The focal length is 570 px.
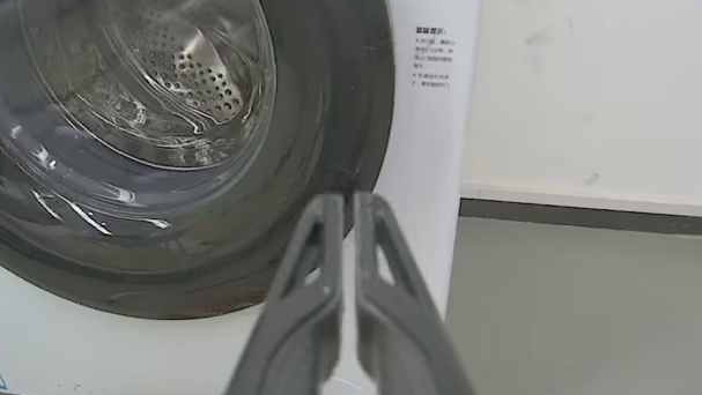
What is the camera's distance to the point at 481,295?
0.967 meters

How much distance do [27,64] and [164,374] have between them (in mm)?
369

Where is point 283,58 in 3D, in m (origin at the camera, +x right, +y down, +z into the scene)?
(-0.053, -0.108, 0.438)

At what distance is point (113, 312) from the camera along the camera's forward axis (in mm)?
566

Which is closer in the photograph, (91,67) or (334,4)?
(334,4)

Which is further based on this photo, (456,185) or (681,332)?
(681,332)

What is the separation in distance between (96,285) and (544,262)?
0.768m

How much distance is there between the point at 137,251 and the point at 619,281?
810 mm

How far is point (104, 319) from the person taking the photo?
62.8 cm

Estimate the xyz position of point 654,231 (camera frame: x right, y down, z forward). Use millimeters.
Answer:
(589, 66, 1130)

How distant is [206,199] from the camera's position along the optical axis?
1.751 feet

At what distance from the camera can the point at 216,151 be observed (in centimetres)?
55.3

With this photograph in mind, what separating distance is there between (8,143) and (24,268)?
0.413 ft

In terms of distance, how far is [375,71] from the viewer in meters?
0.404

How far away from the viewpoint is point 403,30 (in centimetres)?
42.7

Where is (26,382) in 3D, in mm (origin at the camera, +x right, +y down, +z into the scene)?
(-409, 233, 709)

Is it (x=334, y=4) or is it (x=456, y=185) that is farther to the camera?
(x=456, y=185)

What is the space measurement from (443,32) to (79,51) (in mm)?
346

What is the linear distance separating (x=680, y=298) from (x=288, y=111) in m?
0.814

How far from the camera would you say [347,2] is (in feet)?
1.270

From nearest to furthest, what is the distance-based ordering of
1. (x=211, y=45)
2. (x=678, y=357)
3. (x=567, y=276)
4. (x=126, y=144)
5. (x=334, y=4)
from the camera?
(x=334, y=4) < (x=211, y=45) < (x=126, y=144) < (x=678, y=357) < (x=567, y=276)

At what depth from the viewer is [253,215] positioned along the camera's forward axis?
0.503 metres

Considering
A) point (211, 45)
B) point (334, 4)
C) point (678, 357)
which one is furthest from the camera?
point (678, 357)
